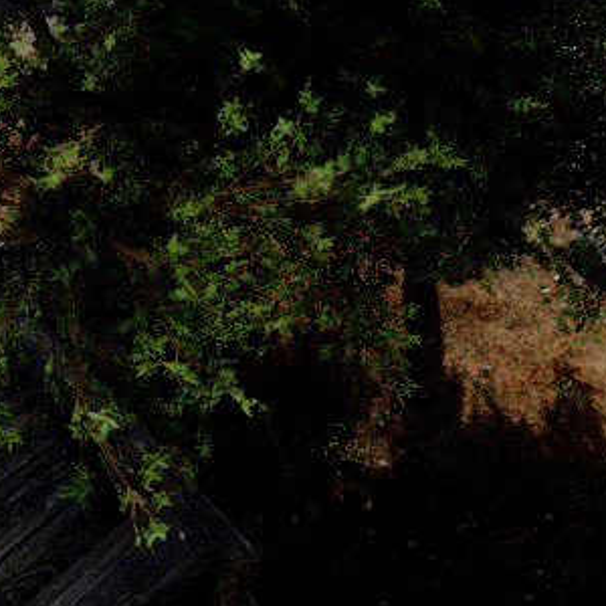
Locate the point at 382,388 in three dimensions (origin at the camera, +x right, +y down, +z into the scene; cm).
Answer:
(111, 108, 922)

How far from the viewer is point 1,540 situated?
4.20 metres

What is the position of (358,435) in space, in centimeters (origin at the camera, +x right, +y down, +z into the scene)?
(73, 159, 869)

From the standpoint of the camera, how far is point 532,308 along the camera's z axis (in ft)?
33.7

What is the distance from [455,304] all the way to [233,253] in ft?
27.7

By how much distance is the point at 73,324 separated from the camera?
8.37 feet

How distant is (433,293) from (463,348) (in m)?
1.09

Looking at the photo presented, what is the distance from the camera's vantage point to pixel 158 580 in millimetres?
3755

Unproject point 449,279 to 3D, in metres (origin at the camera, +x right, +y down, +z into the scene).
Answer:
(2.46, -0.48, 10.86)

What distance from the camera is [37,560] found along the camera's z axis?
163 inches

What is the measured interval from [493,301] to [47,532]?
7.81 m

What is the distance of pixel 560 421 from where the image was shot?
345 inches

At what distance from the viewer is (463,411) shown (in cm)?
888

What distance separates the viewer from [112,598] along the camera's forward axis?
3.62 m

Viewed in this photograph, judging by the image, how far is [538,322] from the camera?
33.0 feet
